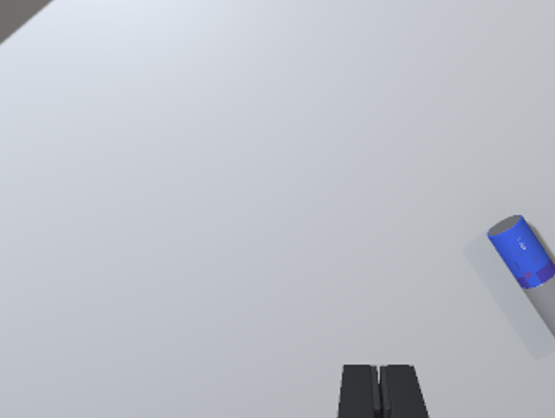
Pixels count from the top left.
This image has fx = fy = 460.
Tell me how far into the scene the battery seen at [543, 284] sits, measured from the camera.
7.6 inches
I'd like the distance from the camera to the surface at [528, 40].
7.7 inches
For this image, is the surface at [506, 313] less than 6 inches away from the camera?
No
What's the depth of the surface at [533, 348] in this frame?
8.5 inches
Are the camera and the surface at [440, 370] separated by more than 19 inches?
No
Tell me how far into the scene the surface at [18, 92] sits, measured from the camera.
10.1 inches
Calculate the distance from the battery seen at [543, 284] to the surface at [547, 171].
2.1 inches
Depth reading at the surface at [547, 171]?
7.9 inches
